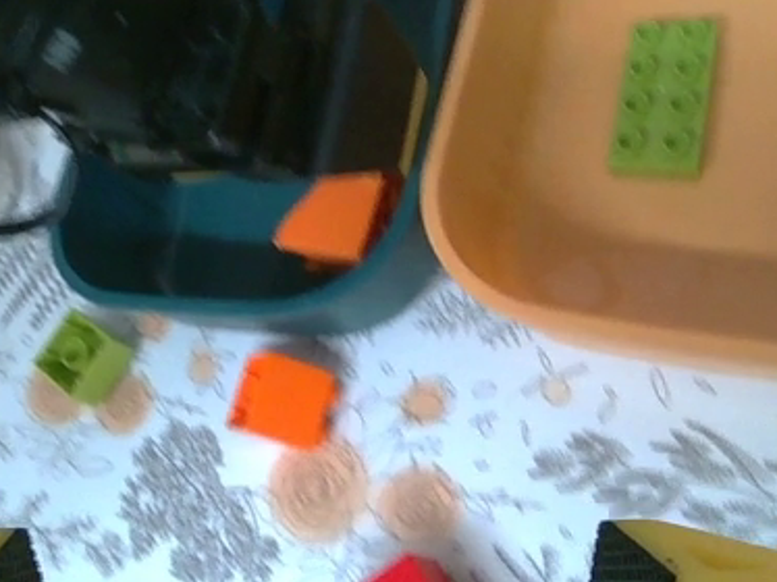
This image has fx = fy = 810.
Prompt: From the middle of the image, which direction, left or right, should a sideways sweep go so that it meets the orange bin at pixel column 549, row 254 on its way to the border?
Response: Right

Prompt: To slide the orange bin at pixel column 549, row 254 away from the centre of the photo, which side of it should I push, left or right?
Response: Left

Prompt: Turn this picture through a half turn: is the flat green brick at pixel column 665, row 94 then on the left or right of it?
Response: Left

